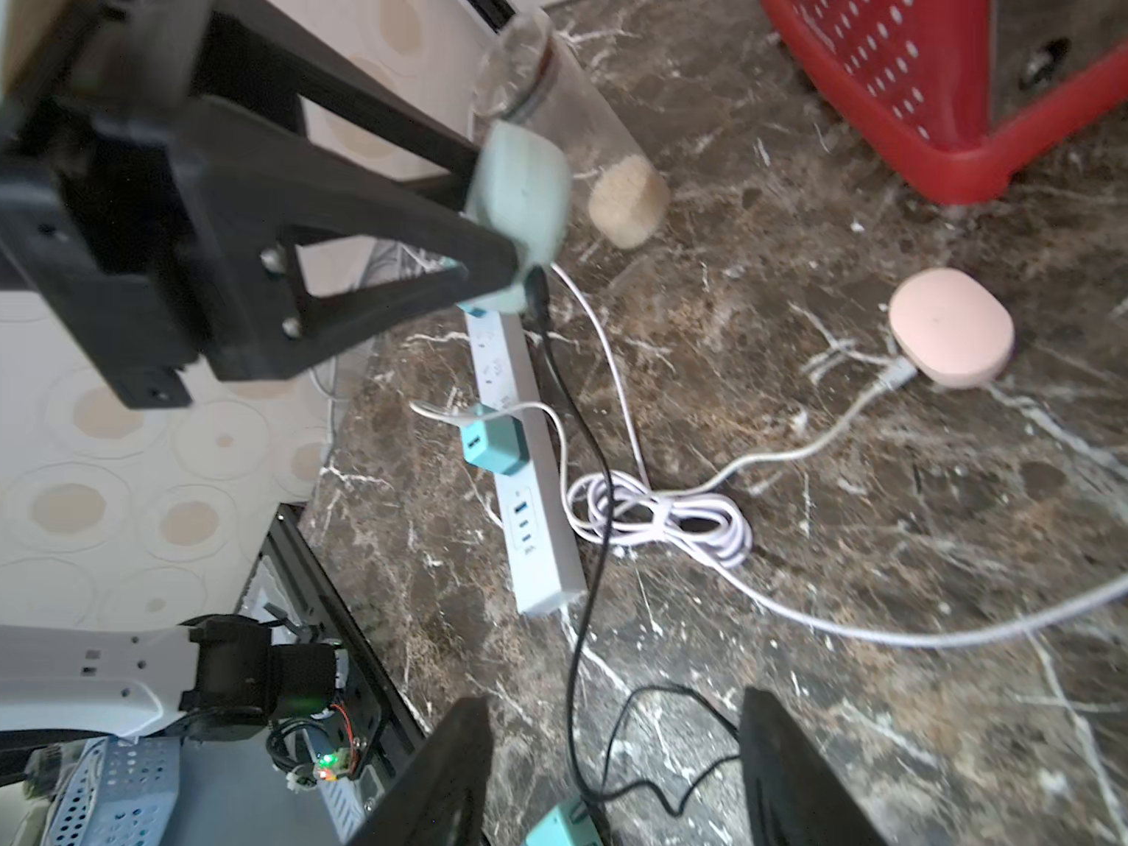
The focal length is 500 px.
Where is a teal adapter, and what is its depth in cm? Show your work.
Location: (494, 439)
Edges: (464, 453), (524, 442)
Size in pixels = sqrt((524 - 464)^2 + (453 - 442)^2) = 61 px
True size: about 4.6 cm
Distance from the camera = focal length * true size / size in pixels = 500 * 4.6 / 61 = 37.7 cm
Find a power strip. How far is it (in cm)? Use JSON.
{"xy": [548, 578], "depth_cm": 34.5}
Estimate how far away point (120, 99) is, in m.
0.101
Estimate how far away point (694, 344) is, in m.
0.361
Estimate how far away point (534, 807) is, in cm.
34.3
